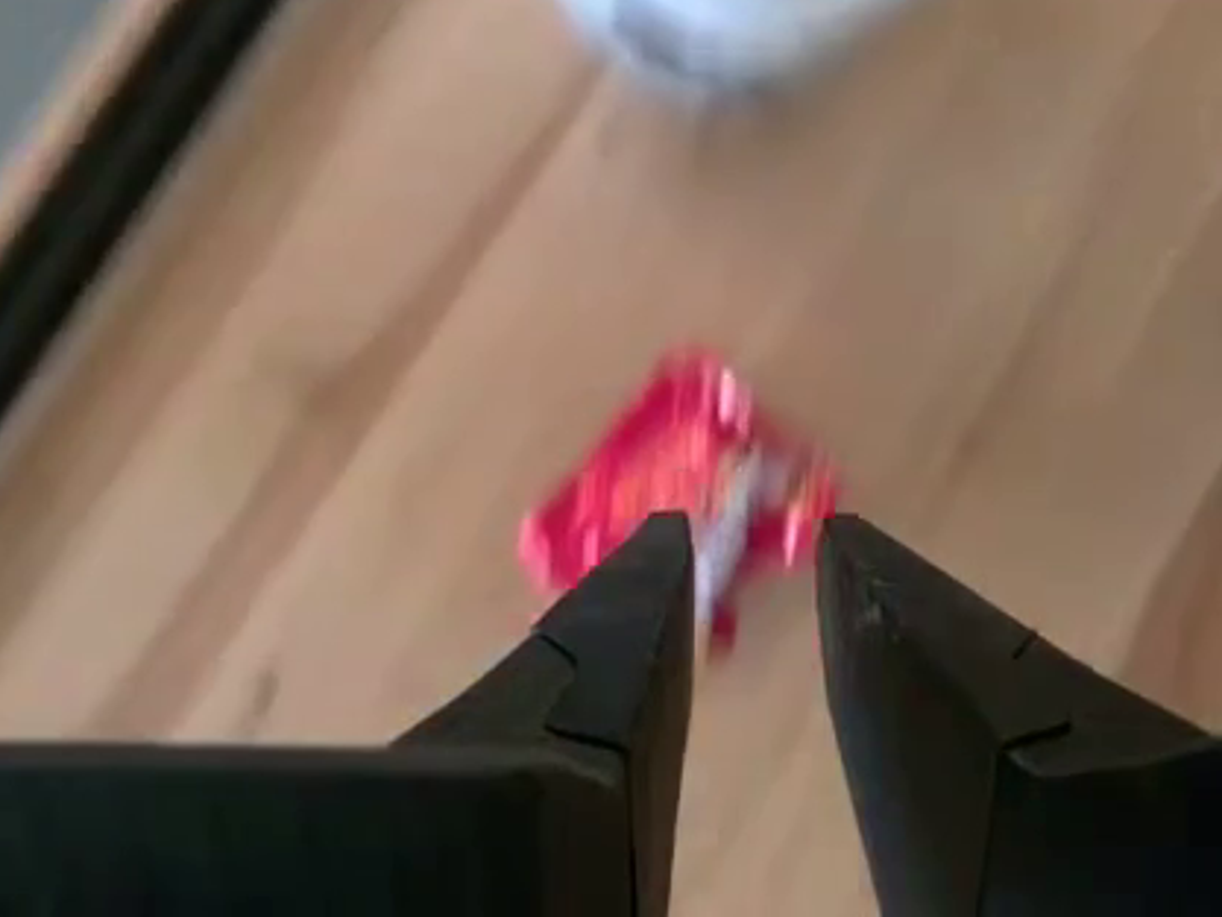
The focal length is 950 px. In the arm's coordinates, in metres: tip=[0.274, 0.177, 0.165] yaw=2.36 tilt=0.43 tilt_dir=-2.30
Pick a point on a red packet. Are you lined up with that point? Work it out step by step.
Red packet: pixel (693, 429)
Going straight down, the gripper lands at: (730, 513)
Error right in the image ≈ -0.011 m
Error up in the image ≈ 0.024 m
Image right, in the arm's axes = (cos(yaw), sin(yaw)) = (cos(2.36), sin(2.36)) = (-0.710, 0.704)
Image up, in the arm's axes = (-sin(yaw), cos(yaw)) = (-0.704, -0.710)
Move = error right × image right + error up × image up = -0.011 × (-0.710, 0.704) + 0.024 × (-0.704, -0.710) = (-0.009, -0.025) m
Target = tip + move = (0.274, 0.177) + (-0.009, -0.025) = (0.265, 0.152) m
Distance to move = √((-0.009)² + (-0.025)²) = 0.027 m
Lined up (within 0.02 m)? 0.027 ≥ 0.02, so no
